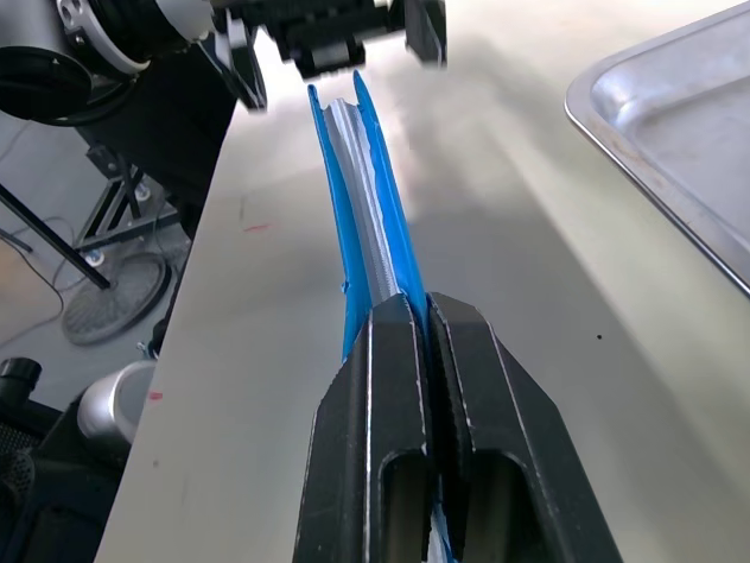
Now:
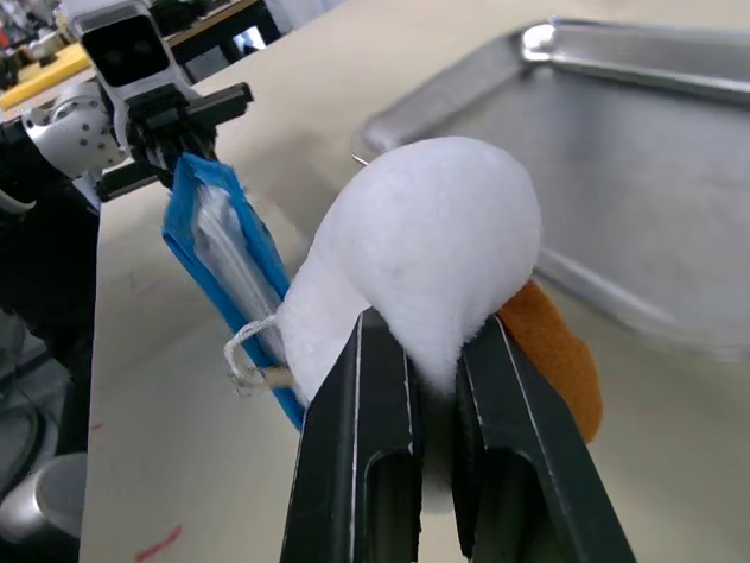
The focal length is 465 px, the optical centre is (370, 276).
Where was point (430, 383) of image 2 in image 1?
moved
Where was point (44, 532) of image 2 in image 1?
[112, 438]
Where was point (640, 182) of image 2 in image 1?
out of view
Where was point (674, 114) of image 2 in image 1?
out of view
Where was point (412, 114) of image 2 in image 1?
[678, 66]
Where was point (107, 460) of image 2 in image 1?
[151, 451]
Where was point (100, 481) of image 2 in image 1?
[136, 478]
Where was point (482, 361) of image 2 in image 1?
on the gripper
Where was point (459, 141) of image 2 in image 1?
moved
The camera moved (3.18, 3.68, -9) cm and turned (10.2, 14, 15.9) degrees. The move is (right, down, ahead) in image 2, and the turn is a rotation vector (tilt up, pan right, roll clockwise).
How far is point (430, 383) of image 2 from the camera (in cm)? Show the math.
Match in image 1: it moved, so can't triangulate
Estimated depth ≈ 6.9 cm
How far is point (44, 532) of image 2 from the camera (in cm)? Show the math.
Match in image 1: (112, 438)
Lens distortion: small
Corrected for the turn = (112, 438) rotated by (-10.2, -14, -15.9) degrees = (-14, 688)
Disparity in y = 688 − 532 = 156 px
Pixels from centre = 688 − 276 = 412 px
Depth = (focal length × move down − pixels from centre × move ahead) ÷ disparity = (465 × 3.68 − 412 × (-9)) ÷ 156 = (1711.2 − (-3708)) ÷ 156 = 5419.2 ÷ 156 = 34.7 cm
